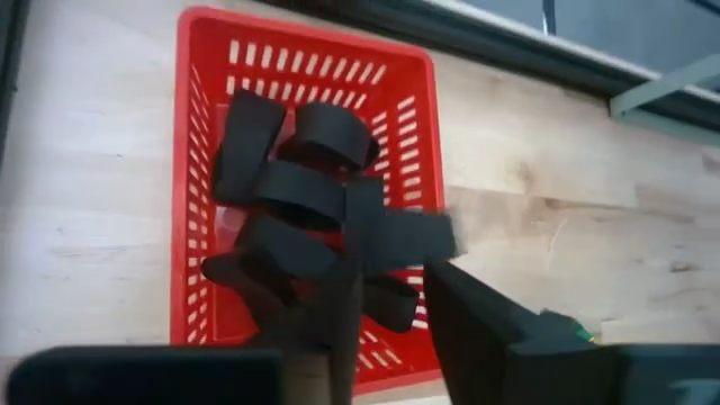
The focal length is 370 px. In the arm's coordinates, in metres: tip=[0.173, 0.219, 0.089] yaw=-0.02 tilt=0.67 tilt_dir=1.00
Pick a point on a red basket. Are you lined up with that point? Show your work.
Red basket: at (304, 63)
Spot straight below the gripper: (396, 269)
Gap right in the picture ≈ -0.019 m
Gap up in the picture ≈ 0.098 m
Picture right, in the arm's axes = (cos(yaw), sin(yaw)) = (cos(-0.02), sin(-0.02)) = (1.000, -0.020)
Picture up, in the arm's axes = (-sin(yaw), cos(yaw)) = (0.020, 1.000)
Move = gap right × picture right + gap up × picture up = -0.019 × (1.000, -0.020) + 0.098 × (0.020, 1.000) = (-0.017, 0.098) m
New position = tip + move = (0.173, 0.219) + (-0.017, 0.098) = (0.156, 0.317) m
Distance to move = √((-0.017)² + 0.098²) = 0.099 m
Lined up (within 0.02 m)? 0.099 ≥ 0.02, so no
